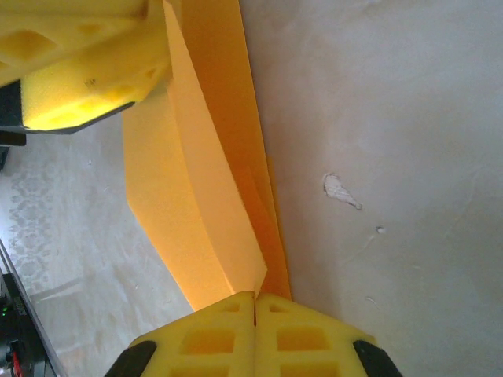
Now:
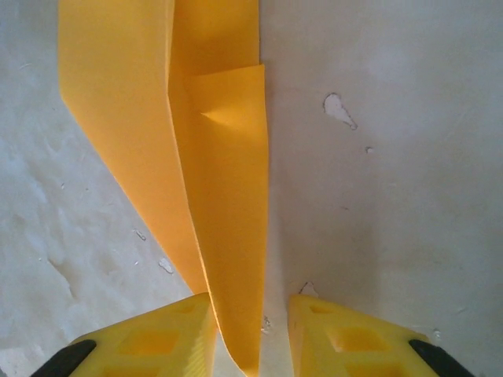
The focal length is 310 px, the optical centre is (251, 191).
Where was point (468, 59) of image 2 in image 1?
[461, 113]
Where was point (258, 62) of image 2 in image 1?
[260, 157]
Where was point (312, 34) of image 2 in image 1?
[300, 122]
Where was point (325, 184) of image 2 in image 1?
[344, 272]
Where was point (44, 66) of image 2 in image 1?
[117, 187]
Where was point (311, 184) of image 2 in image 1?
[330, 273]
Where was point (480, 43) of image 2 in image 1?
[471, 93]
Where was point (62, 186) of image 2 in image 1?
[136, 286]
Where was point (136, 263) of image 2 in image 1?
hidden
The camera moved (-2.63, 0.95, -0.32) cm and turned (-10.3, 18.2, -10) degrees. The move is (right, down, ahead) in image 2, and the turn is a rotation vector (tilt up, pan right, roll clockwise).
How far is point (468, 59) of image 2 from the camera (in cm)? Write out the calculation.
Match in image 1: (461, 113)
Lens distortion: small
With the camera's turn undone = (461, 113) rotated by (10.3, -18.2, 10) degrees = (359, 94)
Shift in x = 359 − 468 = -109 px
Pixels from centre = 359 − 251 = 108 px
Depth = (focal length × move right − pixels from centre × move ahead) / shift = (310 × (-2.63) − 108 × (-0.32)) / (-109) = (-815.3 − (-34.56)) / (-109) = -780.74 / (-109) = 7.2 cm
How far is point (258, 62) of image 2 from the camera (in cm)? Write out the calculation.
Match in image 1: (260, 157)
Lens distortion: small
With the camera's turn undone = (260, 157) rotated by (10.3, -18.2, 10) degrees = (169, 89)
Shift in x = 169 − 258 = -89 px
Pixels from centre = 169 − 251 = -82 px
Depth = (focal length × move right − pixels from centre × move ahead) / shift = (310 × (-2.63) − (-82) × (-0.32)) / (-89) = (-815.3 − 26.24) / (-89) = -841.54 / (-89) = 9.5 cm
